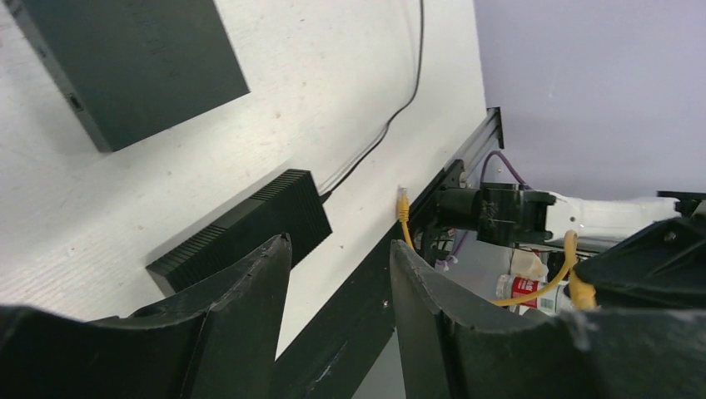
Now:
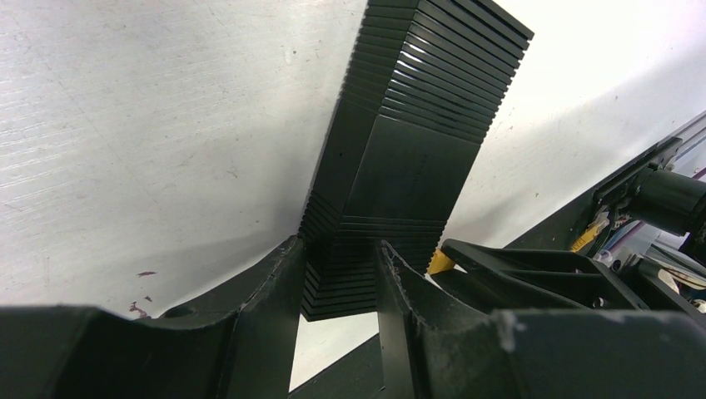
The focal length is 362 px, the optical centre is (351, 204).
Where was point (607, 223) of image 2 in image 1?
[432, 237]
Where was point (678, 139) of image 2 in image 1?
[459, 160]
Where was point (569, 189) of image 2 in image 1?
[374, 230]
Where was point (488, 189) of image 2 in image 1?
hidden
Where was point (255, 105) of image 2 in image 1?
[55, 288]
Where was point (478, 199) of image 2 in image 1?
hidden
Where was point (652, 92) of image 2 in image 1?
[407, 144]
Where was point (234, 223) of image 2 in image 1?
hidden
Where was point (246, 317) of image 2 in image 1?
on the gripper
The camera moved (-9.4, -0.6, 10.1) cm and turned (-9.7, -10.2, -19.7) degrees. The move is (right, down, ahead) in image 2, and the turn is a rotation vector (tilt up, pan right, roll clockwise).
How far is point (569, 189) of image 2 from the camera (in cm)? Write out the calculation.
Same point in image 1: (374, 230)
Lens distortion: small
Corrected for the turn = (374, 230) rotated by (9.7, 10.2, 19.7) degrees = (439, 187)
Shift in x = 439 − 569 = -130 px
Pixels from centre = 439 − 351 = 88 px
Depth = (focal length × move right − pixels from centre × move ahead) / shift = (362 × (-9.4) − 88 × 10.1) / (-130) = (-3402.8 − 888.8) / (-130) = -4291.6 / (-130) = 33.0 cm
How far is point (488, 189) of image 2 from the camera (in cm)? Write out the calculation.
Same point in image 1: hidden, so can't triangulate
Depth by eye ≈ 24.0 cm
